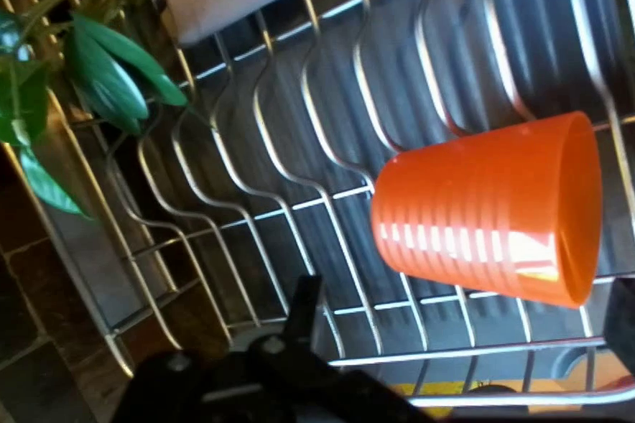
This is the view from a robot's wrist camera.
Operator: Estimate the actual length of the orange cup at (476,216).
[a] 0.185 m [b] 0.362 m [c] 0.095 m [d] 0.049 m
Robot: c
